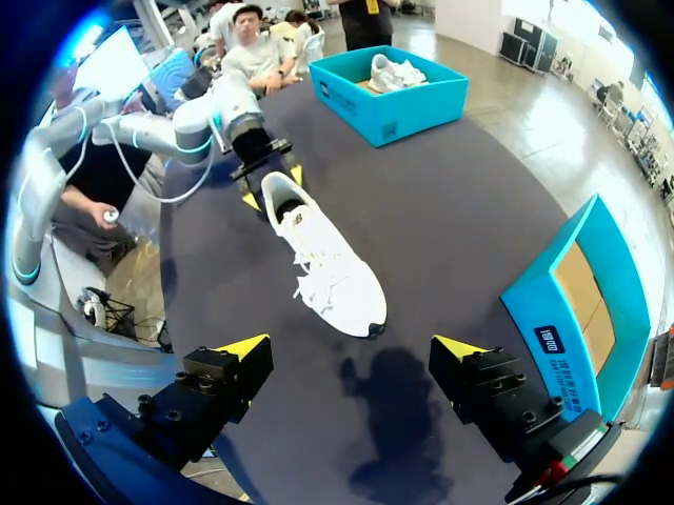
Question: What's the z-distance of the point at (281, 143) from the camera? (in centimetres)
Answer: 37.7

Question: Please tell me whether the shoe seen at (321, 255) or the point at (384, 209) is farther from the camera.
Answer: point at (384, 209)

Question: Compared with the point at (424, 408), is the point at (344, 91) closer to the camera?
Answer: no

